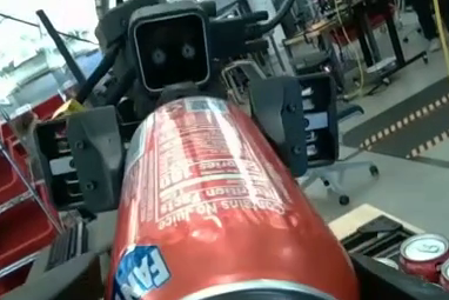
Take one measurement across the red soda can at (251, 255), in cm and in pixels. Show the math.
Actual size ≈ 5.4 cm
Endpoints: (106, 287), (335, 238)
Apparent size = √((335 − 106)² + (287 − 238)²) = 234 px
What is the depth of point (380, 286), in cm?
8.8
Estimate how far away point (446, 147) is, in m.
2.628
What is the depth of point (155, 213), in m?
0.094
